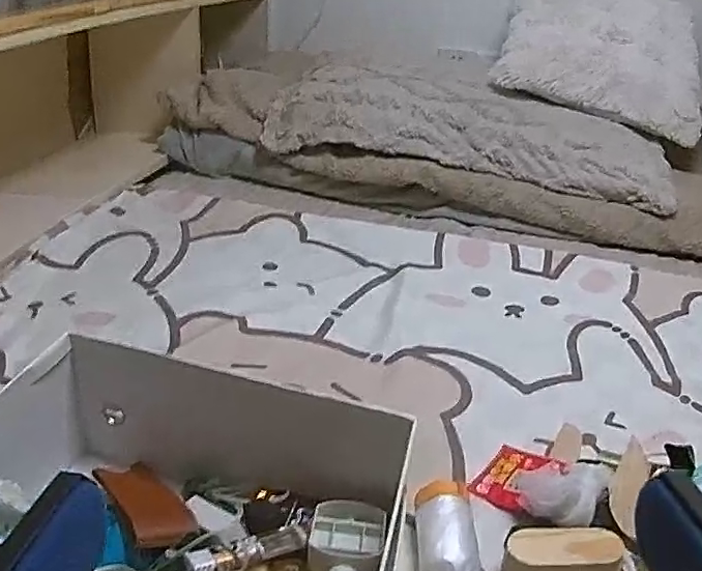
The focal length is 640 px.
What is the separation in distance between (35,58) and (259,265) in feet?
2.050

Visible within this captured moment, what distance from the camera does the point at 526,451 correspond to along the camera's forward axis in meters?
0.521

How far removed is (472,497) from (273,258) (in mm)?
435

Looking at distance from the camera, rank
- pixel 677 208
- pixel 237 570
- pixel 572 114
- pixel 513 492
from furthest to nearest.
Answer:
pixel 572 114 → pixel 677 208 → pixel 513 492 → pixel 237 570

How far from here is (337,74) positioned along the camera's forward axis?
1.020 metres

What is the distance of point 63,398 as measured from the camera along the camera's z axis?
1.423 ft

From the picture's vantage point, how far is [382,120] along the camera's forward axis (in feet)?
3.148

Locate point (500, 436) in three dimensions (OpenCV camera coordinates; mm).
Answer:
(135, 137, 553)

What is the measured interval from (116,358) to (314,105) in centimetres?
65.4

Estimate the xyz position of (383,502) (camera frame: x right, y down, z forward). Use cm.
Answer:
(2.2, 14.9, 42.0)

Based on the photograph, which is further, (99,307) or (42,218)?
(42,218)

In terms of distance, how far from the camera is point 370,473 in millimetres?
416

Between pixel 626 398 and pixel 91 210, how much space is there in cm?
73.0

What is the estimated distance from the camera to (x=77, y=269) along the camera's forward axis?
0.735 m

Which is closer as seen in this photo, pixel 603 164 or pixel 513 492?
pixel 513 492

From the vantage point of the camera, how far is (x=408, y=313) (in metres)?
0.727

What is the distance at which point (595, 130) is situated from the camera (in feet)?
3.226

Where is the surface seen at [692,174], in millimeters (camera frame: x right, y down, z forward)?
(604, -199, 1000)

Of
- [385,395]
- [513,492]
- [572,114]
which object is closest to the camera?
[513,492]

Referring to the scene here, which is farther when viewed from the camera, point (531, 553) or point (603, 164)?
point (603, 164)

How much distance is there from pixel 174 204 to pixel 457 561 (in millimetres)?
691

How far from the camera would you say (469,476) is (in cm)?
50.8

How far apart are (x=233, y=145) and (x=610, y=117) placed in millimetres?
640
